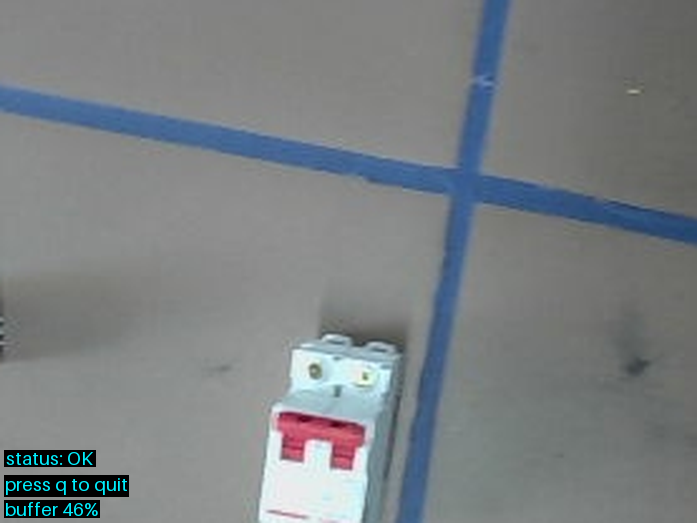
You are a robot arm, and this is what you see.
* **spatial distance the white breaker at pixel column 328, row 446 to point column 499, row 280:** 0.10 meters
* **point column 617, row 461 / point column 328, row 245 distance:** 0.14 meters
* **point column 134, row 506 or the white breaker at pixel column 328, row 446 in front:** The white breaker at pixel column 328, row 446
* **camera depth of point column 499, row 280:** 0.46 meters
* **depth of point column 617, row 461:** 0.45 meters
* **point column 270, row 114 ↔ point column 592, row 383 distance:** 0.17 meters
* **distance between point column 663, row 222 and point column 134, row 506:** 0.25 meters
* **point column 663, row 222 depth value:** 0.45 meters
